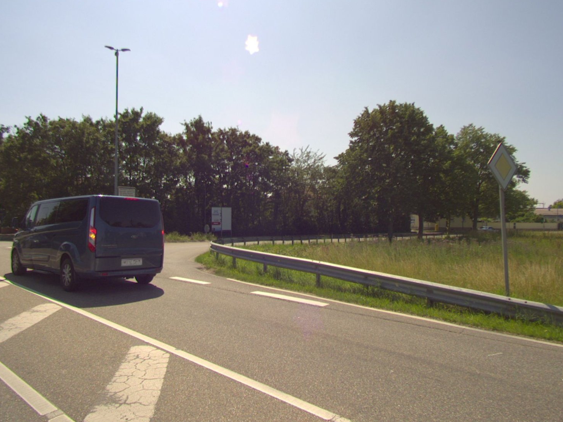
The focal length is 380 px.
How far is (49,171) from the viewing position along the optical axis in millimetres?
31924

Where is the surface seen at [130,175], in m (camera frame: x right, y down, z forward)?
(-15.24, -3.49, 37.48)

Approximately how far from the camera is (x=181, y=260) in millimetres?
7401

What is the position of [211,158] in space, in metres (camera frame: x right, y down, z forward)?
(-7.43, -5.36, 40.04)

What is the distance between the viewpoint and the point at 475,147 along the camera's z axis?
5517cm

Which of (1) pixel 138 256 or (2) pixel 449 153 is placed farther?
(2) pixel 449 153

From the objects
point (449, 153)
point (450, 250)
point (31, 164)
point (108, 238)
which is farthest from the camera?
point (449, 153)

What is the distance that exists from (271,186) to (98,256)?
43783 mm

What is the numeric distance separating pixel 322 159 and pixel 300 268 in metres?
46.7

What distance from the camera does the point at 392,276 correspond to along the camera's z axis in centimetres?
1432

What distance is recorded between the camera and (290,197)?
4968 cm

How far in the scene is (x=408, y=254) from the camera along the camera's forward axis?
21.5m

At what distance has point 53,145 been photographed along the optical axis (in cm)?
3136

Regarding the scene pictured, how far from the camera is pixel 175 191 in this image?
1466 inches

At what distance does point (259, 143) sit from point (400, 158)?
16.3m

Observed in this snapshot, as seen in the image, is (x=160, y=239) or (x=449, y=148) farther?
(x=449, y=148)

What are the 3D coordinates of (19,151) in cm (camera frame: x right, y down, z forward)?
(-2294, -510, 3179)

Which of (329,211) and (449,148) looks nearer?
(449,148)

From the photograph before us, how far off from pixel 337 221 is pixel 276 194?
11.7 m

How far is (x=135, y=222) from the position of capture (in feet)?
21.7

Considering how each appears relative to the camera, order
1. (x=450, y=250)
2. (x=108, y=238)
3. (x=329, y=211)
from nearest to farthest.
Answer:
(x=108, y=238), (x=450, y=250), (x=329, y=211)

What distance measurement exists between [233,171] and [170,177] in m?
8.19

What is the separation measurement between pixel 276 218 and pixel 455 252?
28.4 meters
